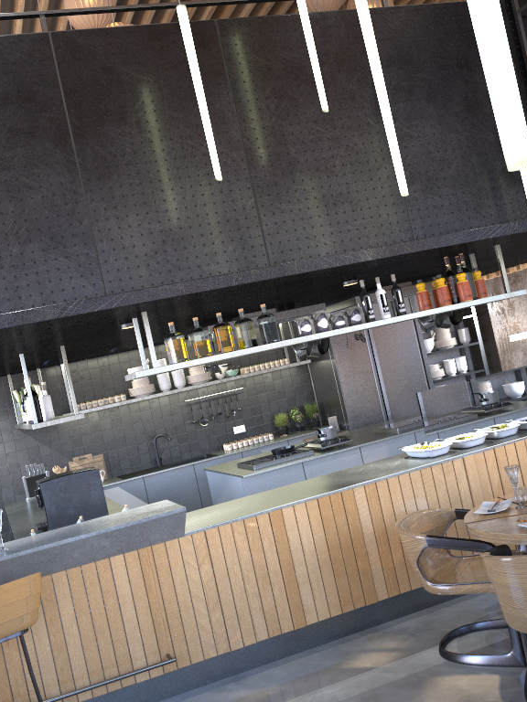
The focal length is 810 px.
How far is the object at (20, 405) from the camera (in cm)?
888.1
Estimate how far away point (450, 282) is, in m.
6.02
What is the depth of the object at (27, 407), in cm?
712.4
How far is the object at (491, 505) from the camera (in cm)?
451.1
